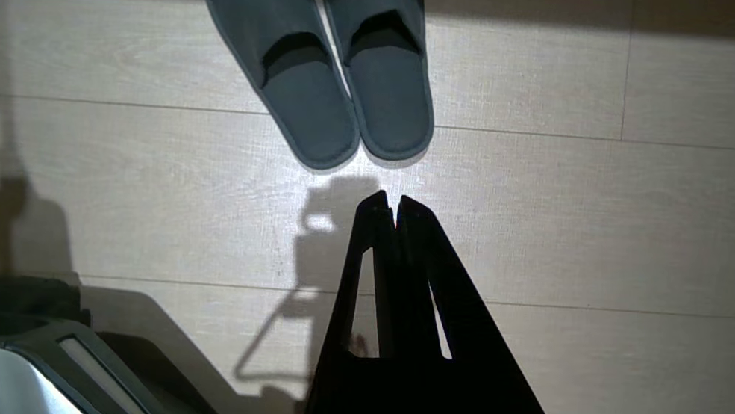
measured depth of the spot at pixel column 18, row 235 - 53 centimeters
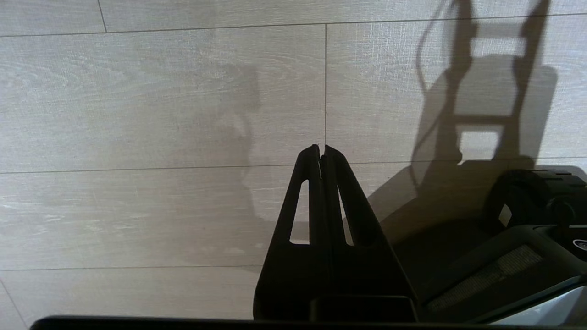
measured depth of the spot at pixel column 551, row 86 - 41 centimeters
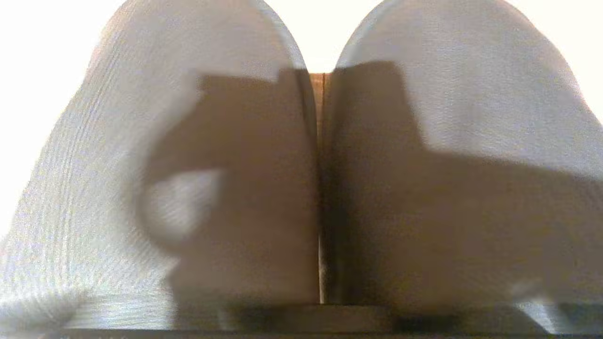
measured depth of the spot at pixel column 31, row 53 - 14 centimeters
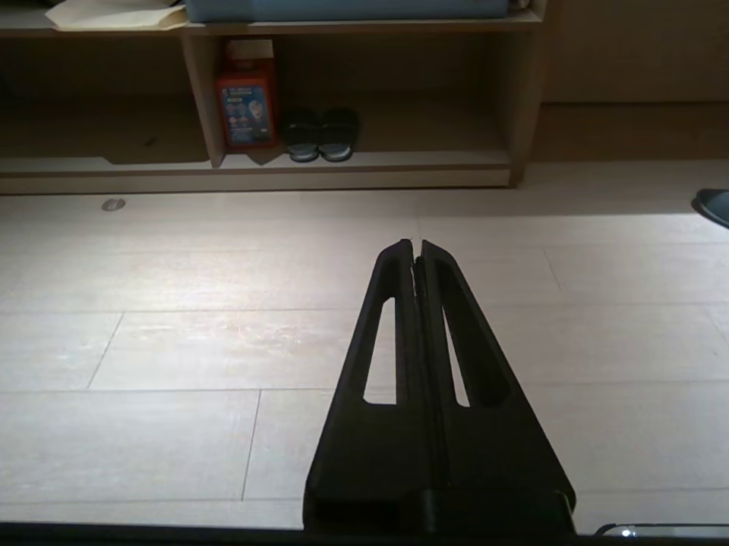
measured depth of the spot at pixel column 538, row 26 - 109 centimeters
